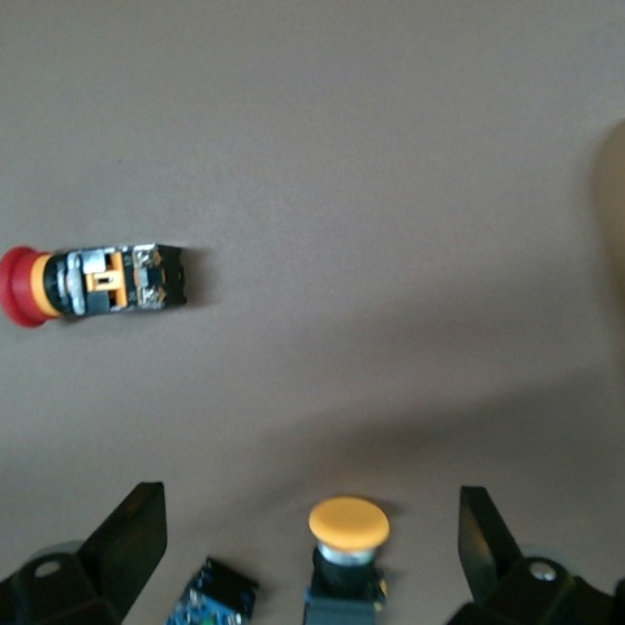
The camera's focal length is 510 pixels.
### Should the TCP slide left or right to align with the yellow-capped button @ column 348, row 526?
Right.

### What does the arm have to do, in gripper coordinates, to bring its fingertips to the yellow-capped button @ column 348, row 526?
Right by 1.0 cm, down by 5.2 cm, forward by 7.4 cm.

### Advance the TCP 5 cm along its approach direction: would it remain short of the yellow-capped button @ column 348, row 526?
Yes.

